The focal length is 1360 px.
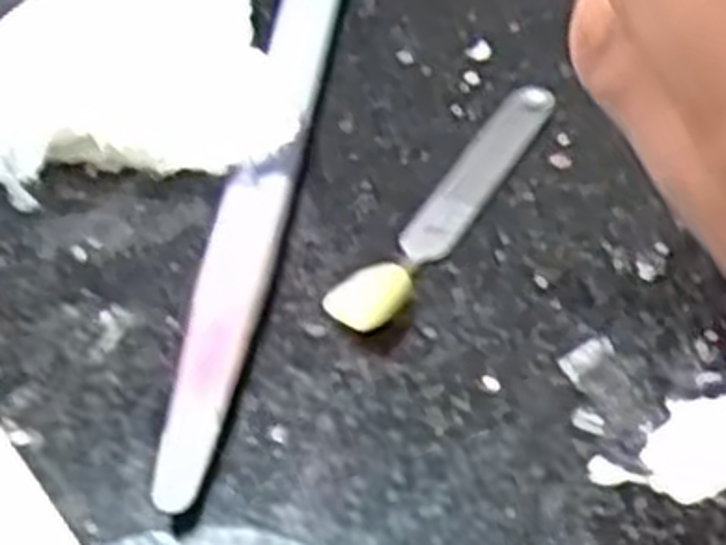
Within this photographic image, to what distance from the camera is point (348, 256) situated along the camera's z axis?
19.3cm

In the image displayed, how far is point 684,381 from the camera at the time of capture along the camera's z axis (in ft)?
0.553

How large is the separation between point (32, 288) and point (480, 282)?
0.066 meters

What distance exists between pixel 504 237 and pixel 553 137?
2.2 cm

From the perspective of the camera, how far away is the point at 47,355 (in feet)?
0.615

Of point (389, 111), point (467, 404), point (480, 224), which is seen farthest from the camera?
point (389, 111)

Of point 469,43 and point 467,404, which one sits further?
point 469,43

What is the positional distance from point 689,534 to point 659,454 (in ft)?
0.038

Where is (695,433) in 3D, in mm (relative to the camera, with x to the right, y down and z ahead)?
(40, 19, 163)

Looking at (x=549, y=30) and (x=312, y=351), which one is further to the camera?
(x=549, y=30)

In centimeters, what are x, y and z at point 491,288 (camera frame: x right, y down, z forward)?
(1.7, 0.2, 18.4)

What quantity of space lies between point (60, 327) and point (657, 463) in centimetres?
8.5

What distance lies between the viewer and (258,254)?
0.191 m

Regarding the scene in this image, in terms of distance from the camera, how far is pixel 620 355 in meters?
0.173

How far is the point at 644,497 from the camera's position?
157 millimetres

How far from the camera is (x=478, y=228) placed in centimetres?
19.3

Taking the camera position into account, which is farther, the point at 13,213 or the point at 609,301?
the point at 13,213

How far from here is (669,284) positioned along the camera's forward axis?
0.589ft

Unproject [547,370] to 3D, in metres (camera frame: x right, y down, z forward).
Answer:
(0.024, 0.013, 0.173)

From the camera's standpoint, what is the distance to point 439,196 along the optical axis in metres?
0.198

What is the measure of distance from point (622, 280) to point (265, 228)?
51 millimetres

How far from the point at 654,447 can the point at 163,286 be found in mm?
74

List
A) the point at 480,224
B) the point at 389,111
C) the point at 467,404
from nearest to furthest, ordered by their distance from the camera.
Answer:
the point at 467,404, the point at 480,224, the point at 389,111
